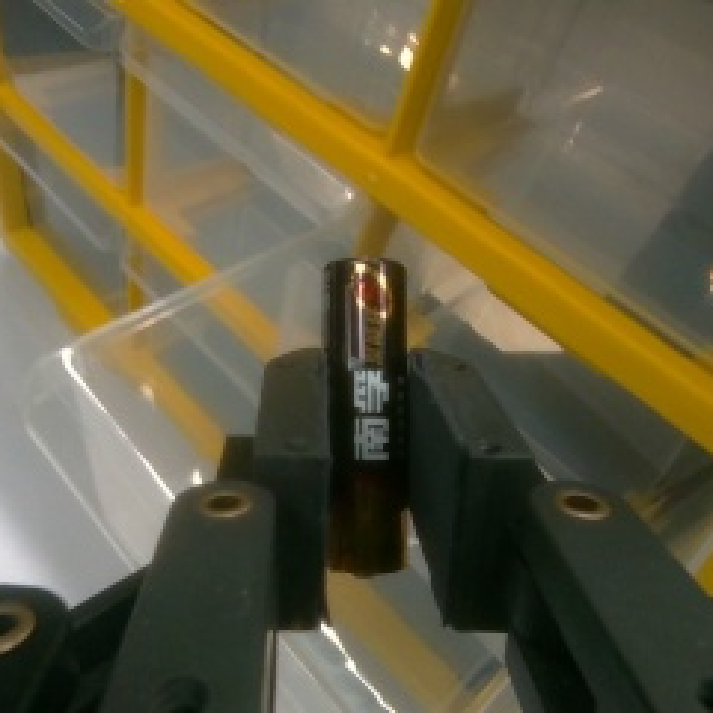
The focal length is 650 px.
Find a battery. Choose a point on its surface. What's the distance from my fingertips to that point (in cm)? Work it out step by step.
Where the fingertips would meet: pixel (355, 406), depth ~ 11.2 cm
Battery: pixel (363, 283), depth ~ 10.5 cm
Ahead = object depth - fingertip depth = 10.5 - 11.2 = -0.7 cm
Right of the fingertips ~ 0.1 cm
Down from the fingertips ~ -2.0 cm
Distance = sqrt(ahead**2 + right**2 + down**2) = sqrt((-0.7)**2 + 0.1**2 + (-2.0)**2) = 2.1 cm
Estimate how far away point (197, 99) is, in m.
0.220
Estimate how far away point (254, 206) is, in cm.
23.5
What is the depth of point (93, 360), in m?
0.140
